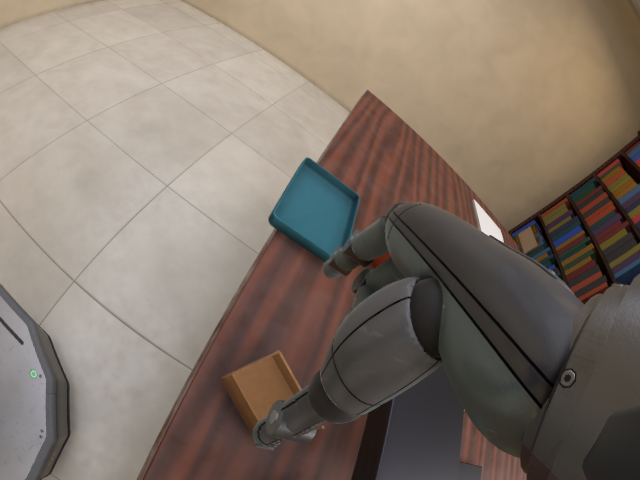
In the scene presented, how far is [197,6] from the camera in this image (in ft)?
7.610

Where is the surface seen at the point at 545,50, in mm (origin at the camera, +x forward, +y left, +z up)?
(1743, -2053, 1725)

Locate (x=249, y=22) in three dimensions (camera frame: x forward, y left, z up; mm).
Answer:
(2381, 715, 2205)

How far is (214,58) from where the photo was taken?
196.9cm

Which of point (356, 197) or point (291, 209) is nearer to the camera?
point (291, 209)

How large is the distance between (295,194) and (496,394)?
456mm

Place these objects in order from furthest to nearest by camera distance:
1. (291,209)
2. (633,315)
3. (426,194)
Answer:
(426,194) → (291,209) → (633,315)

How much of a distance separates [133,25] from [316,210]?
2532 mm

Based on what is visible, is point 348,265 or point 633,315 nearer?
point 633,315

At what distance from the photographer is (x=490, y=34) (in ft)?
6.132

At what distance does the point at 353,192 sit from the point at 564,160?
10.451ft

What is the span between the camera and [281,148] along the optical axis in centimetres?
182.5

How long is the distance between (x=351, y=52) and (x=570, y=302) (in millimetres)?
2945

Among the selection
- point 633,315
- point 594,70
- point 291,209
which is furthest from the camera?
point 594,70

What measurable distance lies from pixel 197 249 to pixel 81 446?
87.8cm

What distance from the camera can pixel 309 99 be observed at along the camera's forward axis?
2455 mm

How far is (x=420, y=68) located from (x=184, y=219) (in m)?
2.406

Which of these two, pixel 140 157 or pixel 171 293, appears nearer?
pixel 171 293

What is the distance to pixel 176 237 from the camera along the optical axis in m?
1.112

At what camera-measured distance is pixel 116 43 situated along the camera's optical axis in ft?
4.658

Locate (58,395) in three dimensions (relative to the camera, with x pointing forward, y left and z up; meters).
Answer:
(0.456, 0.649, -0.386)

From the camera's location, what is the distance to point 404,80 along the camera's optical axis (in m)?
2.434

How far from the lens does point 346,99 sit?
8.947 feet
